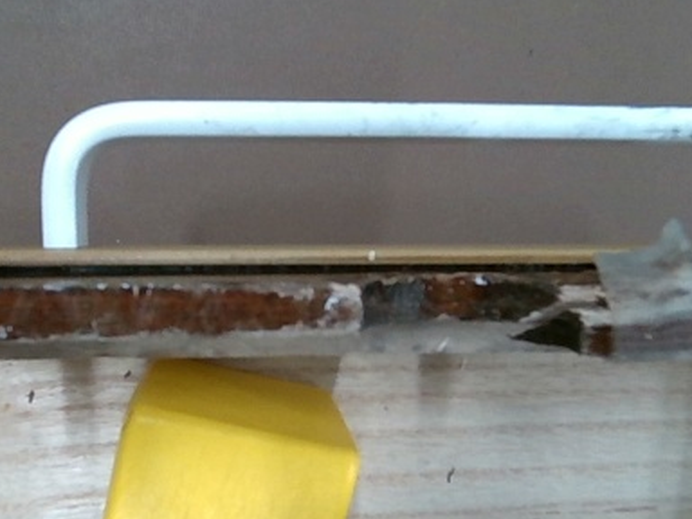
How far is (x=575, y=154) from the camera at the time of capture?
12.18 inches

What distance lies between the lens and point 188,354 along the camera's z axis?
0.391ft

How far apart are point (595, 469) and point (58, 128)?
0.23m

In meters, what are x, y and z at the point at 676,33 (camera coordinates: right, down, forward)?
(0.134, -0.092, 0.308)

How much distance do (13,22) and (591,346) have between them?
243 millimetres

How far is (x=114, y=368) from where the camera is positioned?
178 mm

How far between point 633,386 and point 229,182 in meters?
0.17

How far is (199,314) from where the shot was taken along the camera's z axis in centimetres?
11.2

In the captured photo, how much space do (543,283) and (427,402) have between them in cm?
6.8

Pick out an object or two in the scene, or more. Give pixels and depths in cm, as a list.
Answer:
- block (224, 507): 13.5 cm

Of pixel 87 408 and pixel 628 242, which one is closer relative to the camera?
pixel 87 408

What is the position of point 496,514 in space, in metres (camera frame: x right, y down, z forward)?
(0.043, 0.073, 0.199)

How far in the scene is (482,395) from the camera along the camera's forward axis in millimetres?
194

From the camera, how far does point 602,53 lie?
11.96 inches

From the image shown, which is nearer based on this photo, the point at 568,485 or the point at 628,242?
the point at 568,485

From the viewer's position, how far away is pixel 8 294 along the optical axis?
107 mm

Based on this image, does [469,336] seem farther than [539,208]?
No

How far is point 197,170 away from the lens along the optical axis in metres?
0.28
